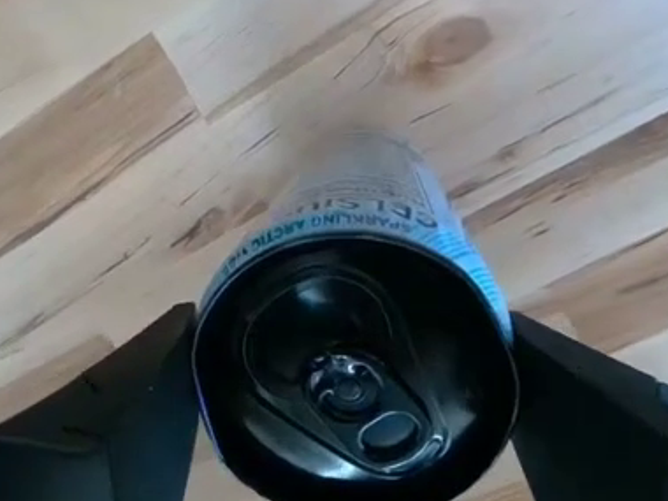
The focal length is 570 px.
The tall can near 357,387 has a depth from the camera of 9.3 centimeters.
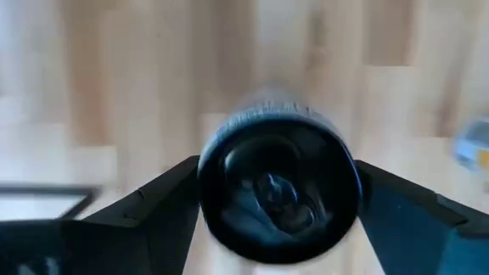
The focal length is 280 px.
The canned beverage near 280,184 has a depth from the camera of 9.0 centimeters.
